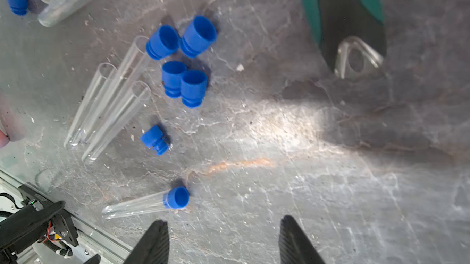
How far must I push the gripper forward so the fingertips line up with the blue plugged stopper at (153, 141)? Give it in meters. About 0.086 meters, forward only.
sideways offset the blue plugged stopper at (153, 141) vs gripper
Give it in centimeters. Should be 5.3 centimeters left.
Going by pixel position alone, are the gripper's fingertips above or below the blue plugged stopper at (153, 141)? In the camera image, the gripper's fingertips are below the blue plugged stopper at (153, 141).
